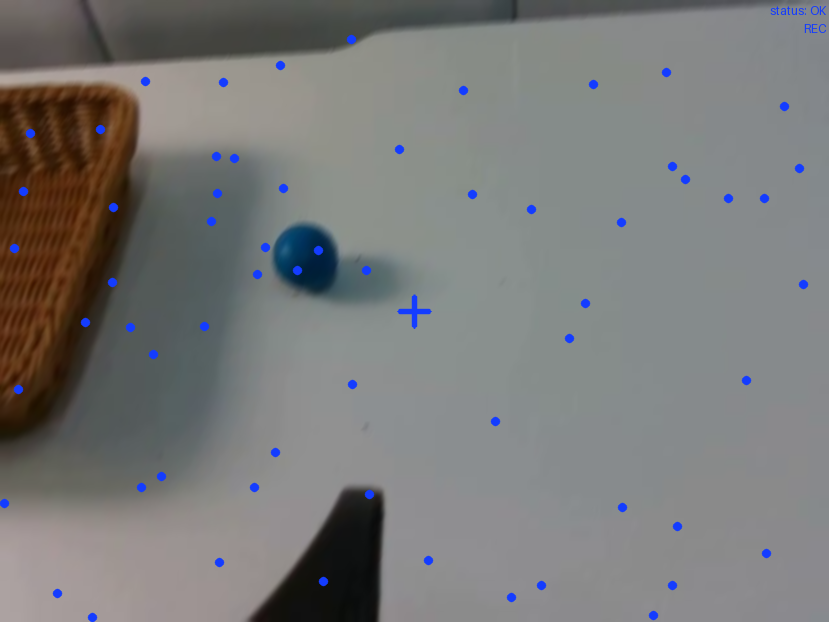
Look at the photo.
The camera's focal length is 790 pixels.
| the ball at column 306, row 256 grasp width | 1.7 in. |
